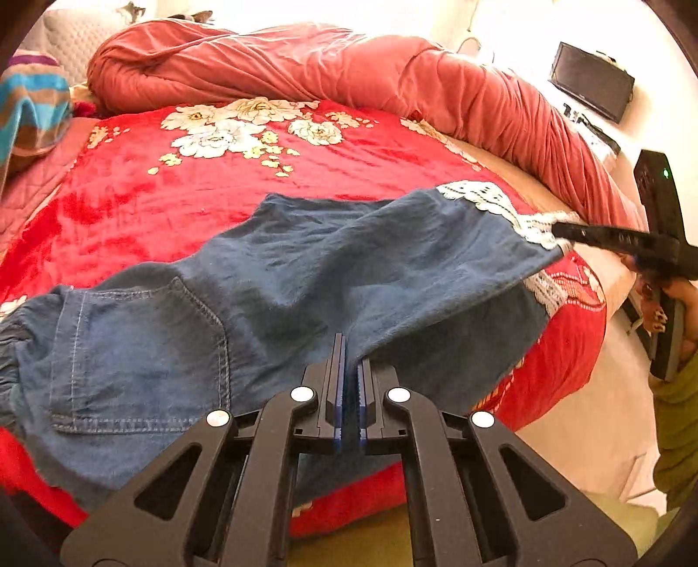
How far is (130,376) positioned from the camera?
0.101 metres

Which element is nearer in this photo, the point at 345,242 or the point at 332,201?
the point at 345,242

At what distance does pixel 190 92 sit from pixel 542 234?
0.746 meters

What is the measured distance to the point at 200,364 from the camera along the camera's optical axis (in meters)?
0.128

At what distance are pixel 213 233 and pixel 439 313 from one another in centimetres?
19.8

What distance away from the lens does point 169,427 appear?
0.095 meters

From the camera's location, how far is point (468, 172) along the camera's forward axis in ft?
1.505

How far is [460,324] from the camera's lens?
0.179 metres

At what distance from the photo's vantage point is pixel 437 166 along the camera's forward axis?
44.2cm

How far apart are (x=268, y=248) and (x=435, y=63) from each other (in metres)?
0.773

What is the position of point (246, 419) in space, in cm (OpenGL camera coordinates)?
(-3.1, -4.3, -7.0)

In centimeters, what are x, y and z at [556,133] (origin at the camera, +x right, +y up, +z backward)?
(63.0, 44.4, -54.3)

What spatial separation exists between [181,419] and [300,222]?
7.22 inches

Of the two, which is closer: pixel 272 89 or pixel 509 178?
pixel 272 89

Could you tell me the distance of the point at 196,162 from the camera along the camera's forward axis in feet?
0.972

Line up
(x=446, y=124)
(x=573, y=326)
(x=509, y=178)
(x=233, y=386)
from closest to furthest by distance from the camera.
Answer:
(x=233, y=386)
(x=573, y=326)
(x=509, y=178)
(x=446, y=124)

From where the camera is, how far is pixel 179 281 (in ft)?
0.490

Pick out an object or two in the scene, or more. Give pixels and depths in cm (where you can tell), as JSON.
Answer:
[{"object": "pants", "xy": [305, 279], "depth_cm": 17.2}, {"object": "red floral blanket", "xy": [183, 192], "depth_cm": 25.2}, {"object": "dark screen", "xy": [590, 80]}]
